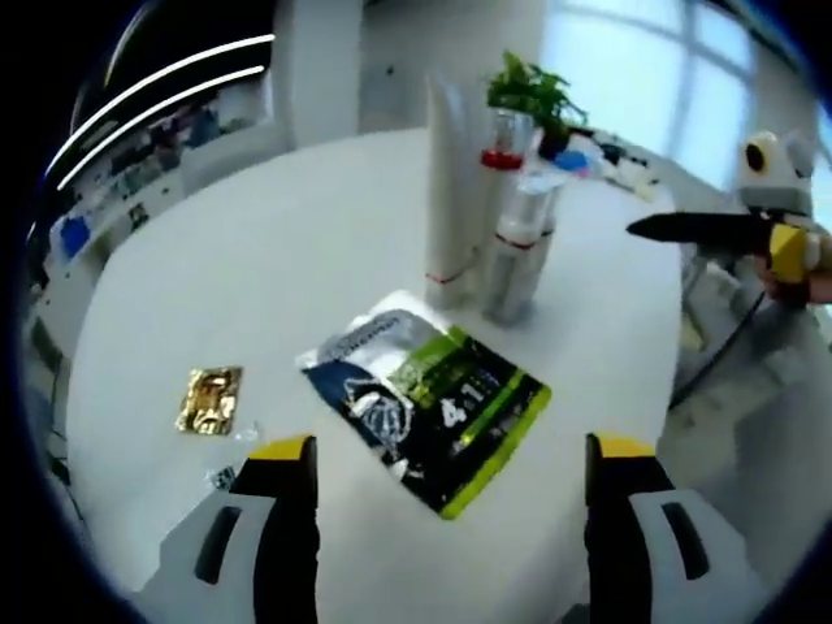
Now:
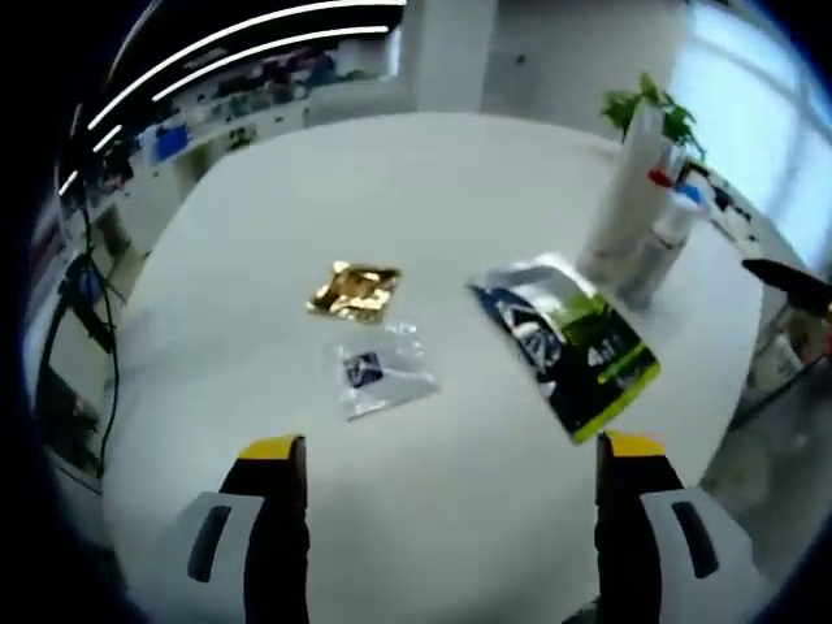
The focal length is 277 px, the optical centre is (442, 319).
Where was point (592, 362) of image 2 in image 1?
[450, 421]
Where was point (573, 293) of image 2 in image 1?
[424, 336]
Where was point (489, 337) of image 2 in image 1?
[327, 424]
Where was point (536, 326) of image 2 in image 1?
[376, 398]
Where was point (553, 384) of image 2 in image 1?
[404, 462]
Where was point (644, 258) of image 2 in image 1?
[499, 268]
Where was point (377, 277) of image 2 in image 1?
[223, 381]
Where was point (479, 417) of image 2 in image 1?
[332, 516]
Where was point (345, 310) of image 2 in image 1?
[204, 424]
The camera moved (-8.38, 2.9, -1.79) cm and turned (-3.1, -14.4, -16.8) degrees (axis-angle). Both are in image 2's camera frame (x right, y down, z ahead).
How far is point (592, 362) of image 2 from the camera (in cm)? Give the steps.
Same point in image 1: (450, 421)
Lens distortion: too large to triangulate
Depth by eye ≈ 18.7 cm
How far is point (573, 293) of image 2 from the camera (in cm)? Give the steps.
Same point in image 1: (424, 336)
Lens distortion: too large to triangulate
Depth by eye ≈ 23.3 cm
